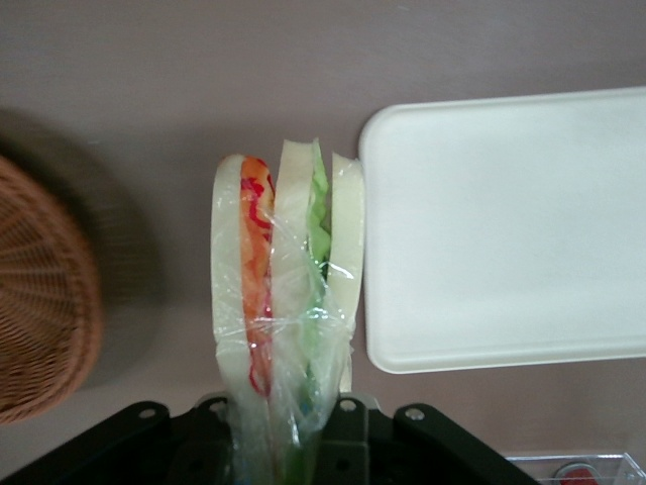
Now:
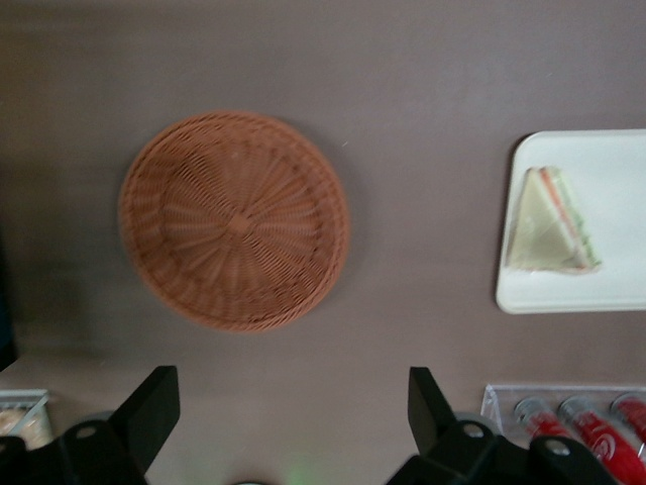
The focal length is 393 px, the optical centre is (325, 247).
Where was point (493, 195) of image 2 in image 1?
hidden
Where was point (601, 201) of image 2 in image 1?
[511, 211]
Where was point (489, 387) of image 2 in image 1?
hidden
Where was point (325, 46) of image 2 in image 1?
out of view
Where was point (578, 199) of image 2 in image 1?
[476, 209]
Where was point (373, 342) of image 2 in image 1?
hidden
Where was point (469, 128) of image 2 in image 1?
[286, 107]
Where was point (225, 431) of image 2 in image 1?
out of view
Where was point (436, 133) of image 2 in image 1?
[234, 118]
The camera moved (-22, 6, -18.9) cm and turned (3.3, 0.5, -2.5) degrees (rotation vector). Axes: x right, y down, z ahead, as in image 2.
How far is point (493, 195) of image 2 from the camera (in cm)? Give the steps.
Same point in image 1: hidden, so can't triangulate
Depth: about 54.4 cm
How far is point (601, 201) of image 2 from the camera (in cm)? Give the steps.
Same point in image 1: (511, 211)
Lens distortion: small
With the camera's turn undone = (511, 211) rotated by (-3.3, -0.5, 2.5) degrees = (507, 242)
Shift in x = 507 - 601 = -94 px
Pixels from centre = 507 - 325 = 182 px
Depth = (focal length * move right - pixels from centre * move ahead) / shift = (393 * (-22) - 182 * (-18.9)) / (-94) = (-8646 - (-3439.8)) / (-94) = -5206.2 / (-94) = 55.4 cm
